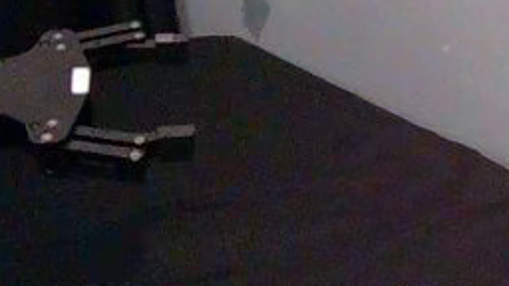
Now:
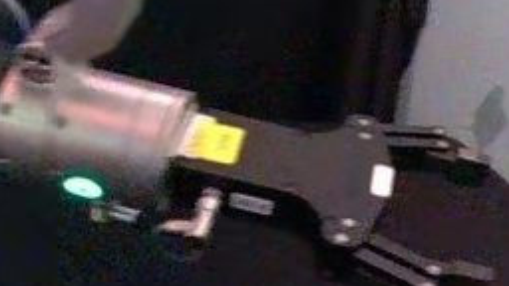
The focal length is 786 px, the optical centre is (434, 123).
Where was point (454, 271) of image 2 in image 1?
[158, 136]
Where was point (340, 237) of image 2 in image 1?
[46, 136]
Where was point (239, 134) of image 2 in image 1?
out of view
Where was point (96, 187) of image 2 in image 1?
out of view
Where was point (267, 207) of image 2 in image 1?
out of view
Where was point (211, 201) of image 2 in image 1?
out of view
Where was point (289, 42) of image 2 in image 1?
out of view
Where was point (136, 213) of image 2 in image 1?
out of view
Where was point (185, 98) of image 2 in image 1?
out of view
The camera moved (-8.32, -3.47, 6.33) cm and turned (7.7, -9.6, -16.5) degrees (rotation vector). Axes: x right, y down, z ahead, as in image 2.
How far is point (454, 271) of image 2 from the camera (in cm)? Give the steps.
In image 1: (158, 136)
Lens distortion: small
Corrected for the turn = (158, 136) rotated by (-7.7, 9.6, 16.5) degrees = (289, 180)
Parallax in x = 289 - 454 = -165 px
Pixels from centre = 289 - 434 = -145 px
Depth = (focal length · move right - pixels from centre · move ahead) / parallax = (786 · (-8.32) - (-145) · 6.33) / (-165) = (-6539.52 - (-917.85)) / (-165) = -5621.67 / (-165) = 34.1 cm
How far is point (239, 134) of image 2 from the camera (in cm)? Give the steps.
In image 1: out of view, so can't triangulate
Depth by eye ≈ 36.1 cm
